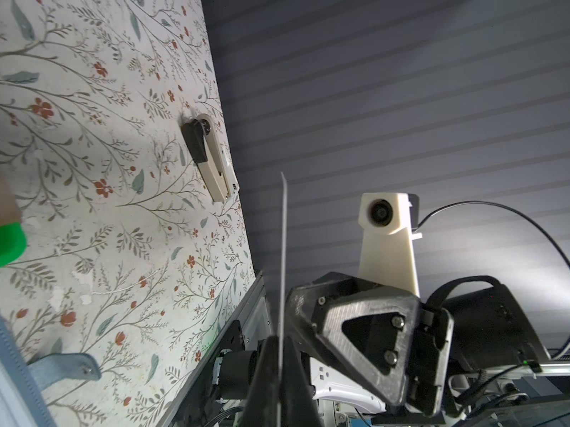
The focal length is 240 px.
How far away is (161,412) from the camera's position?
10.62 inches

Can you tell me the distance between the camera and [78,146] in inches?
8.69

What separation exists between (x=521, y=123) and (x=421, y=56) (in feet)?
0.827

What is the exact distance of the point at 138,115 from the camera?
0.304 meters

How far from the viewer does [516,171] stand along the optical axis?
548 mm

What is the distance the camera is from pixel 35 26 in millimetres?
200

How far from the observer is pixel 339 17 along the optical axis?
555 millimetres

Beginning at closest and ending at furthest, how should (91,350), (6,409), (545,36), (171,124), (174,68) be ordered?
(6,409) → (91,350) → (171,124) → (174,68) → (545,36)

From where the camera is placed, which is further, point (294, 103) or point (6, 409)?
point (294, 103)

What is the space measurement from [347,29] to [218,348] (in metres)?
0.677

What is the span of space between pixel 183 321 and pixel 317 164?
444 mm

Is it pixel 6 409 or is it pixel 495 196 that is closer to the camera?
pixel 6 409

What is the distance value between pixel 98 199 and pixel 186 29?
1.308ft

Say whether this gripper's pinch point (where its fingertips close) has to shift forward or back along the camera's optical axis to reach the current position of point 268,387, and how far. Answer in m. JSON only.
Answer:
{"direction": "back", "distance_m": 0.026}

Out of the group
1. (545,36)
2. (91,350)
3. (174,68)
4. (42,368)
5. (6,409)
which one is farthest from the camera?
(545,36)

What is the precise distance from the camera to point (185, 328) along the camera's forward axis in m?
0.333

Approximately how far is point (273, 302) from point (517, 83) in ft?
2.458

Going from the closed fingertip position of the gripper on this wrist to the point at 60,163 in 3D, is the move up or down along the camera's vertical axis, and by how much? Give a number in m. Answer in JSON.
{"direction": "up", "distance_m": 0.092}

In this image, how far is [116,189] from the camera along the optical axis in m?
0.256

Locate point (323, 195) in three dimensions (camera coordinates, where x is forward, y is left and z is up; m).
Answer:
(0.623, -0.098, 0.042)

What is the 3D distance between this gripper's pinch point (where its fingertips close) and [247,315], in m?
0.482

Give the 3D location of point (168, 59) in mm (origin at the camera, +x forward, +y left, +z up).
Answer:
(390, 193, 238)

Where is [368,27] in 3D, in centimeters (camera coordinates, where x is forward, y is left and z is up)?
(54.9, -18.8, 39.4)

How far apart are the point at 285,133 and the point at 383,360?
21.37 inches

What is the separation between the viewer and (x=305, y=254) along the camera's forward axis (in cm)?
65.8

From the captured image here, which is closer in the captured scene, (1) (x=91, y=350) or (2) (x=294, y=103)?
(1) (x=91, y=350)

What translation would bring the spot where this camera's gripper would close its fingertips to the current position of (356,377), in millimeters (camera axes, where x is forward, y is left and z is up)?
(49, -46, -40)
